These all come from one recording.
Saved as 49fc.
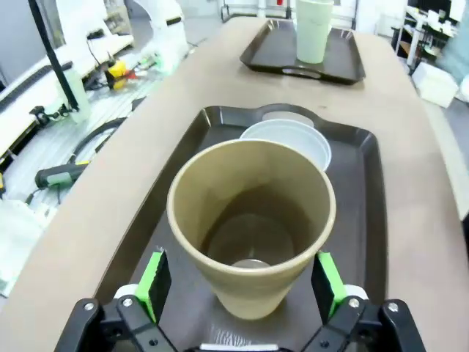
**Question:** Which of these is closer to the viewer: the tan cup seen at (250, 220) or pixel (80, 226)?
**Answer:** the tan cup seen at (250, 220)

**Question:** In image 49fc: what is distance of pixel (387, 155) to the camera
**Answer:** approx. 37.7 centimetres

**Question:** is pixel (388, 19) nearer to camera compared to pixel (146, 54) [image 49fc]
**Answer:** no

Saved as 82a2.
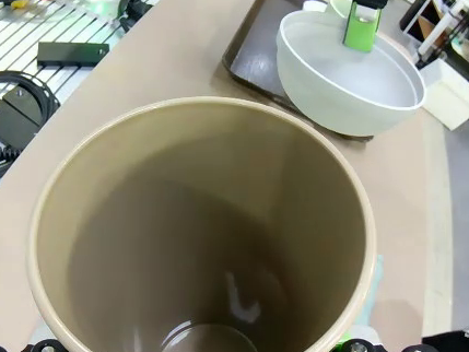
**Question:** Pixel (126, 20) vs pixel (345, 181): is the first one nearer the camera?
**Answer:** no

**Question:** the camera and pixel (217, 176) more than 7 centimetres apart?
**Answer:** yes

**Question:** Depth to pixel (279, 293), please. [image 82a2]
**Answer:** approx. 15.6 centimetres

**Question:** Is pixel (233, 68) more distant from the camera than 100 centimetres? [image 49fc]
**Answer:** no

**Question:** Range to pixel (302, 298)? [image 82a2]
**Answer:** approx. 13.8 centimetres

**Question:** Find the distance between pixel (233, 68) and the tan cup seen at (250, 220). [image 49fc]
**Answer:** approx. 49.1 centimetres

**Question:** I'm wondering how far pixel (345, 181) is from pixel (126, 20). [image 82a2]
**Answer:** approx. 84.2 centimetres

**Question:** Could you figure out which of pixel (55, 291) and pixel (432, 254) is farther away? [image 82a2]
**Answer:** pixel (432, 254)

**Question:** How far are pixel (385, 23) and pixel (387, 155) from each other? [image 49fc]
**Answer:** approx. 406.7 centimetres

